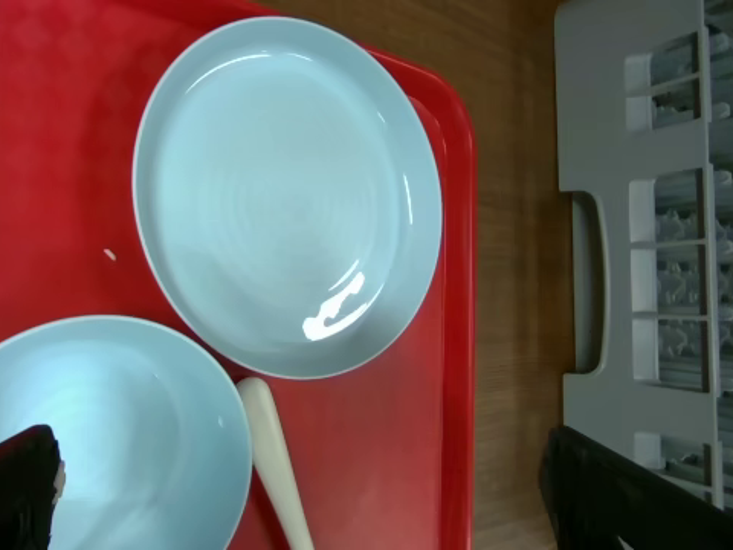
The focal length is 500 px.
left or right of the jaws: the light blue plate near (106, 376)
[A] right
[B] left
-> [B] left
How far forward along the tool axis does the light blue plate near (106, 376) sit relative to the gripper's fingertips?
[A] 19.3 centimetres
[B] 10.6 centimetres
-> [B] 10.6 centimetres
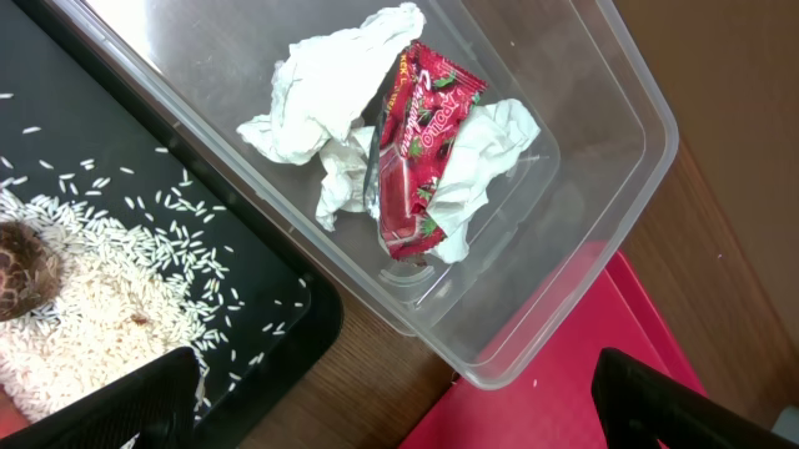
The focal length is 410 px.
left or right of the jaws: the black tray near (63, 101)
[A] right
[B] left
-> [B] left
How far forward along the tool axis does the black tray sit relative to the gripper's fingertips?
[A] 25.0 centimetres
[B] 13.7 centimetres
-> [B] 13.7 centimetres
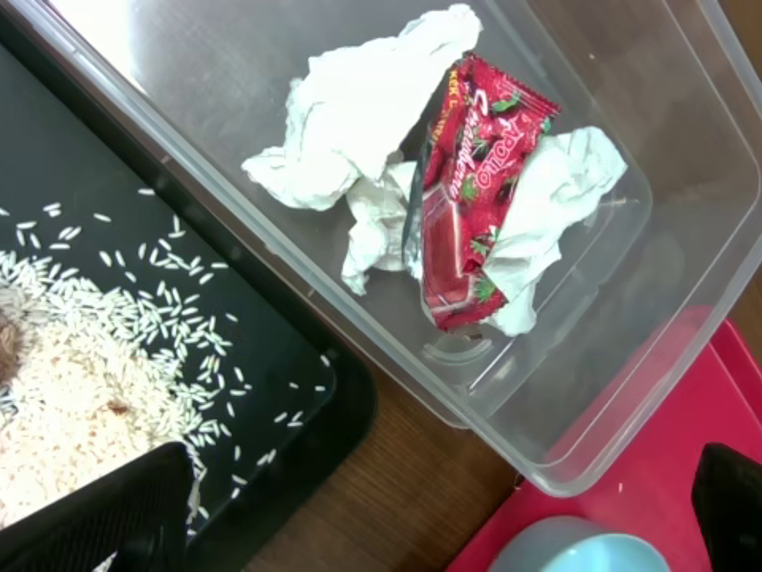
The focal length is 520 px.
left or right of the jaws: the black tray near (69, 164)
[A] left
[B] right
-> [A] left
How far forward along the tool axis does the red wrapper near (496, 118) sit relative to the gripper's fingertips?
[A] 9.1 centimetres
[B] 4.5 centimetres
[C] 18.1 centimetres
-> [C] 18.1 centimetres
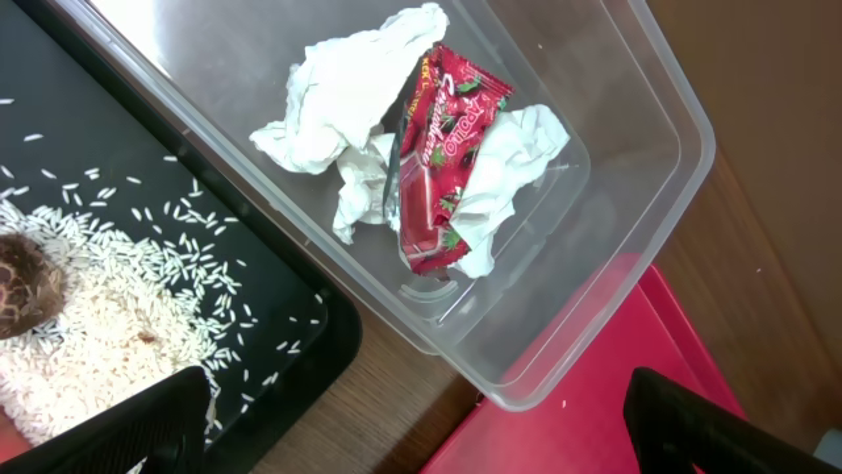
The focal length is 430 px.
left or right of the jaws: the black tray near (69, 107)
[A] right
[B] left
-> [B] left
How far forward along the tool axis does the black tray sit relative to the gripper's fingertips?
[A] 13.7 centimetres
[B] 7.8 centimetres
-> [A] 13.7 centimetres
